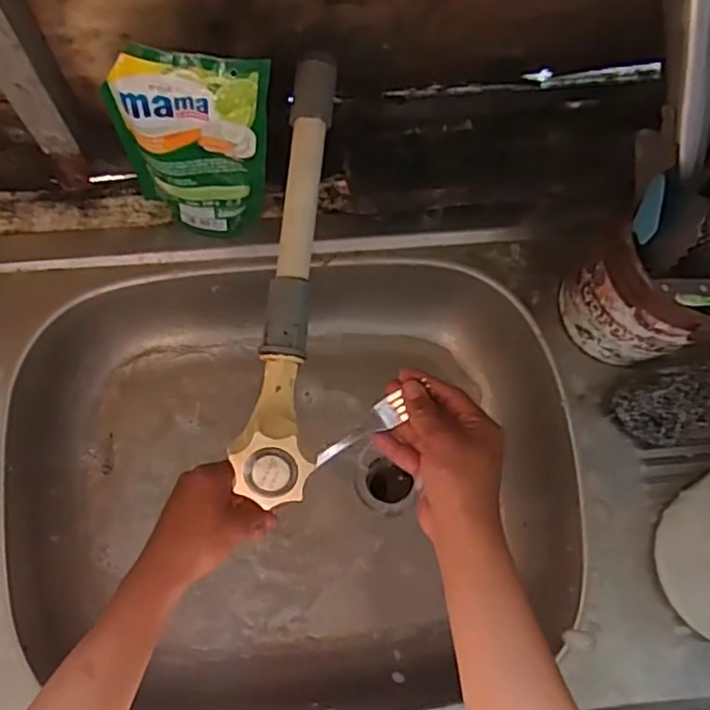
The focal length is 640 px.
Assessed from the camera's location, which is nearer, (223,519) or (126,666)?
(126,666)

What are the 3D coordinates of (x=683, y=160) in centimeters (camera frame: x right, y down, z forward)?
(18.5, -10.7, 40.3)

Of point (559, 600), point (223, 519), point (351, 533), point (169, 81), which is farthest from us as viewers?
point (351, 533)

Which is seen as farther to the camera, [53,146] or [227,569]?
[227,569]

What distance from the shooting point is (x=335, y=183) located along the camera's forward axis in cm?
58.5

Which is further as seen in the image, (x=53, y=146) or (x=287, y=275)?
(x=53, y=146)

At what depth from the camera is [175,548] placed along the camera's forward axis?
0.436m

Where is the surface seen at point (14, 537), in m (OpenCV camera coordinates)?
(-0.276, 0.149, 0.473)

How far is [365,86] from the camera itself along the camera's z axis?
22.30 inches

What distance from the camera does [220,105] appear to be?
0.434 metres

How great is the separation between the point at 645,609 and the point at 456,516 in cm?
21.7

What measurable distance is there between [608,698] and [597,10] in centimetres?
53.6

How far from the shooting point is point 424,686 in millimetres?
549

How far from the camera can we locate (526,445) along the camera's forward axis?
60.2 cm

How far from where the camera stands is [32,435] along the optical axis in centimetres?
51.6

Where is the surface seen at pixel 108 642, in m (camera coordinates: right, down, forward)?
(-0.158, 0.185, 0.374)

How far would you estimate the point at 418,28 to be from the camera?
50.6 centimetres

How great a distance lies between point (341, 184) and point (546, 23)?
0.195 metres

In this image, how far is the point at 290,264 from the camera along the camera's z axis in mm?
430

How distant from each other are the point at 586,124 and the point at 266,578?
1.648 feet

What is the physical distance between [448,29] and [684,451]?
15.39 inches

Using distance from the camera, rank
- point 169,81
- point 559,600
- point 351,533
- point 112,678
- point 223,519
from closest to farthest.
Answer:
point 112,678 → point 169,81 → point 223,519 → point 559,600 → point 351,533

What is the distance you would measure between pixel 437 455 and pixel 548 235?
0.860 feet
